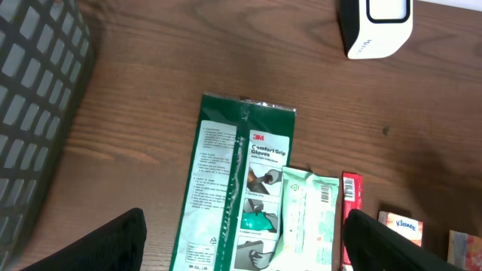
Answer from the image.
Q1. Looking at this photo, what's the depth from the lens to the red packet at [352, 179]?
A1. Around 35.6 centimeters

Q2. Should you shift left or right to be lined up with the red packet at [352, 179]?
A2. Right

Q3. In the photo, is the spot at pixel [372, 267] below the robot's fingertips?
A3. Yes

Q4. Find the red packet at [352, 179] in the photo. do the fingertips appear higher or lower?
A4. Lower

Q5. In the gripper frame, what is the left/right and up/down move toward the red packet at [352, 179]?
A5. Right by 16.0 centimeters, then down by 14.2 centimeters

